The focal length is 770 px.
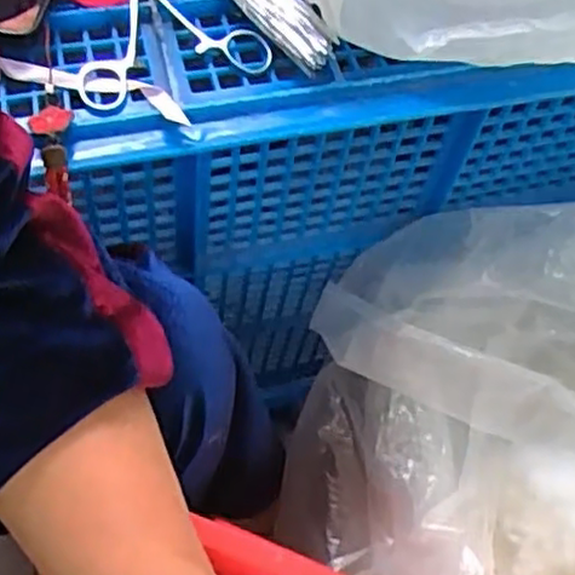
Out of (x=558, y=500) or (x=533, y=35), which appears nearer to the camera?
(x=533, y=35)

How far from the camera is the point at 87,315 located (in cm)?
32.1

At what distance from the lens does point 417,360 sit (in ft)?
1.647

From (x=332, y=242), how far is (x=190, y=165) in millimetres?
160

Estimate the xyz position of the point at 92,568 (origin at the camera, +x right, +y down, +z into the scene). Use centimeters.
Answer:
(-7.0, 10.0, 28.7)

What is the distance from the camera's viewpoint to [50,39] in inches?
16.75

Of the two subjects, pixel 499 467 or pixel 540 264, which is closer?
pixel 540 264

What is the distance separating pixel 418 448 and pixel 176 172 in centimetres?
23.9

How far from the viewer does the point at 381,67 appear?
0.442 meters

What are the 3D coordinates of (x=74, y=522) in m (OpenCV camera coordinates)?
(-0.078, 0.085, 0.290)

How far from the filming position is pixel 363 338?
51.0cm

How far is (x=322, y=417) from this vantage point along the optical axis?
0.575 m

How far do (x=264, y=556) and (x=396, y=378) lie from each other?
0.491 ft

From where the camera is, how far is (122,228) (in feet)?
1.586

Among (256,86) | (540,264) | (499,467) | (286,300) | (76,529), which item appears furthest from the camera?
(286,300)

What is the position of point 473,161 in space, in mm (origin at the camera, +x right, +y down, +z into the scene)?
(127, -87, 528)

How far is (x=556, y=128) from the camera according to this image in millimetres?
520

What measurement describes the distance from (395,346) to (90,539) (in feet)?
0.855

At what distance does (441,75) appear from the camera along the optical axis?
1.450ft

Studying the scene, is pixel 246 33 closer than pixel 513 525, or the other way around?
pixel 246 33

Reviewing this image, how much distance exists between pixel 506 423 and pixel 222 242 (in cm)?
22.2

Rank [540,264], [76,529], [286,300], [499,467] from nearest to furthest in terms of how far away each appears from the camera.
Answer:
[76,529]
[540,264]
[499,467]
[286,300]

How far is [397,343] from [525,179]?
0.171 m
